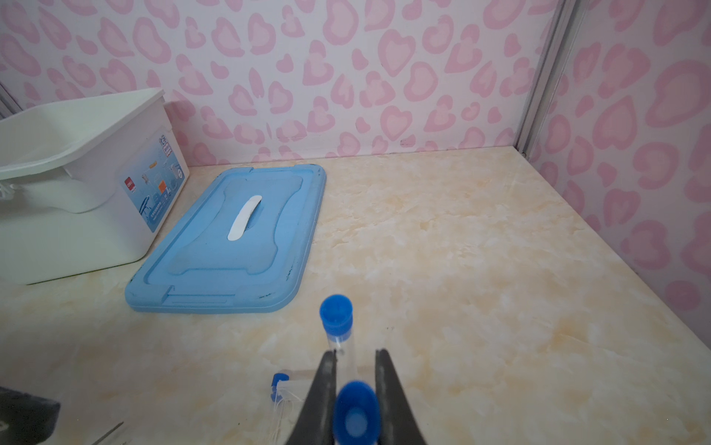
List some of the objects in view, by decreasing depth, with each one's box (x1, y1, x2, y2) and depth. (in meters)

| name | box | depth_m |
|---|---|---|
| blue plastic lid | [125, 165, 326, 313] | 0.355 |
| blue plastic lid | [320, 294, 353, 336] | 0.120 |
| clear tube with blue cap | [320, 294, 358, 392] | 0.120 |
| blue plastic lid | [333, 381, 381, 445] | 0.073 |

